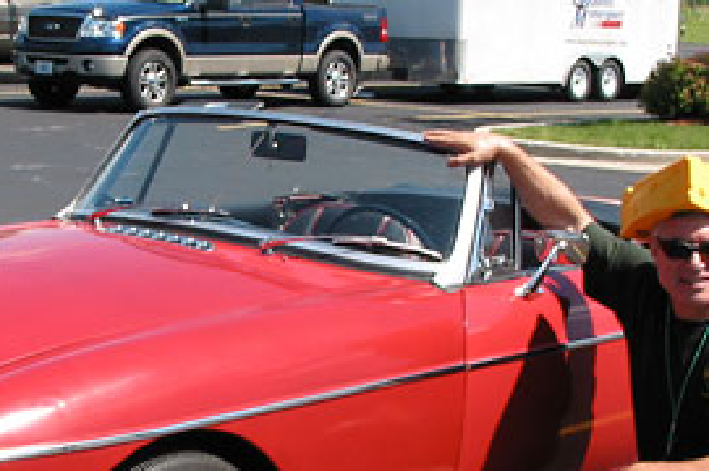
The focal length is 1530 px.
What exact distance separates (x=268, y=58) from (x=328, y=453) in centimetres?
1815

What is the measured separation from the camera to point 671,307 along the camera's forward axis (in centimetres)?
427

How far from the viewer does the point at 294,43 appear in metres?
21.9

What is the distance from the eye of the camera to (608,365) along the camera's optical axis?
4.68m

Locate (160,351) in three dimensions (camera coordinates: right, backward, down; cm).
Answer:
(-45, -352, 27)

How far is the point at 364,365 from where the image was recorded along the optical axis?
153 inches

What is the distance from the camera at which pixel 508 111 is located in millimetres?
23562

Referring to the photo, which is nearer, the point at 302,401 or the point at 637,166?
the point at 302,401

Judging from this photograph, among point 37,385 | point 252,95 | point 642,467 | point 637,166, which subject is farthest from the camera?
point 252,95

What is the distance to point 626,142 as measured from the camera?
17424mm

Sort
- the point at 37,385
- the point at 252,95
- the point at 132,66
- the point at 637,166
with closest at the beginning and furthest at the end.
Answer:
1. the point at 37,385
2. the point at 637,166
3. the point at 132,66
4. the point at 252,95

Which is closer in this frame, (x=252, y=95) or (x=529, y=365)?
(x=529, y=365)

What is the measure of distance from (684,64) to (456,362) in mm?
17077

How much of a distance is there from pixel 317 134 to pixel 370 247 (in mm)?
580

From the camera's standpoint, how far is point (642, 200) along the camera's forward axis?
420 centimetres

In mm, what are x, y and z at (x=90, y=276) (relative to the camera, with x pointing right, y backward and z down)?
(-720, -4122, 109)

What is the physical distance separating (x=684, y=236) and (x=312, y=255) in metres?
1.04

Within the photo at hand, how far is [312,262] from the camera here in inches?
173

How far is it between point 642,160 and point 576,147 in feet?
2.71

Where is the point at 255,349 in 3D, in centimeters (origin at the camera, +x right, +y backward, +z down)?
(-24, -367, 27)

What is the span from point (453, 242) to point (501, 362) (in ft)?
1.27

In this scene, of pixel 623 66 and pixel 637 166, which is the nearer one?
pixel 637 166

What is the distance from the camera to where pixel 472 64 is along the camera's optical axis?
24959 millimetres
